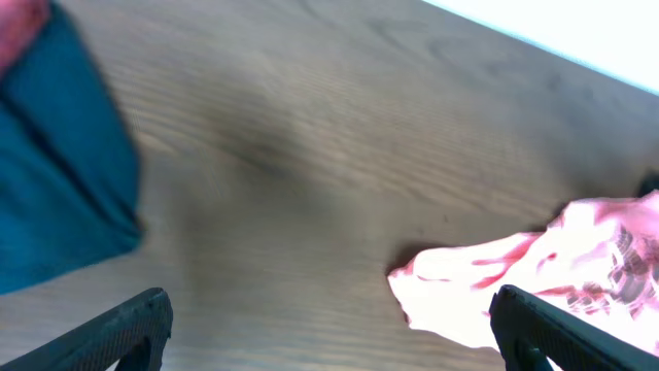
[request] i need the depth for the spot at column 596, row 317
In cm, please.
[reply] about 37.8 cm
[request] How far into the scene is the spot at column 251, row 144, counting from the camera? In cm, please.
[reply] about 32.7 cm
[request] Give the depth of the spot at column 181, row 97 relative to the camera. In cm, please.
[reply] about 31.9 cm
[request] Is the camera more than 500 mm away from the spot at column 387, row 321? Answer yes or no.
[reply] no
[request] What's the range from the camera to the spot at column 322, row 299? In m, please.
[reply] about 0.299 m
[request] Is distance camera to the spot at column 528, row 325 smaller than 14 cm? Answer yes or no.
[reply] yes
